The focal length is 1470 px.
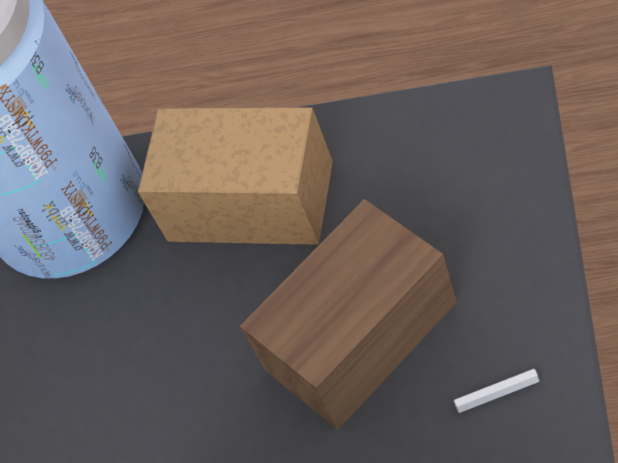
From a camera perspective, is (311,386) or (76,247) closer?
(311,386)

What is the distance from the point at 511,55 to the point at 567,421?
125.7cm

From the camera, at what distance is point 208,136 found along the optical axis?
0.616 m

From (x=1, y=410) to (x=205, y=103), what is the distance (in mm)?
1246

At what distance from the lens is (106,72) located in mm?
1905

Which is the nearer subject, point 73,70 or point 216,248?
point 73,70

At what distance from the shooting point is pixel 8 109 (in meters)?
0.547

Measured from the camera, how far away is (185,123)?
62.2cm

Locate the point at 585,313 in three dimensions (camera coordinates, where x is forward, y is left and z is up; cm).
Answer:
(58.3, -11.0, -3.3)

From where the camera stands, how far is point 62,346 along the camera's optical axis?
24.79 inches

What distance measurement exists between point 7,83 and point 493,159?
8.33 inches

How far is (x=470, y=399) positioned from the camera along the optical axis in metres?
0.570

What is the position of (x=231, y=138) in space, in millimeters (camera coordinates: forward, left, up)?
(613, 32, 39)

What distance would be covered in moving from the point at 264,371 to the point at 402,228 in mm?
85

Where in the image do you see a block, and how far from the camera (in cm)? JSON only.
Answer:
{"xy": [351, 312], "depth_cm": 56.1}

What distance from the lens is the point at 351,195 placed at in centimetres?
63.7

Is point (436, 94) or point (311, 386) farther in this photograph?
point (436, 94)

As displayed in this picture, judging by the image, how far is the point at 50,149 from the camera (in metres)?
0.575
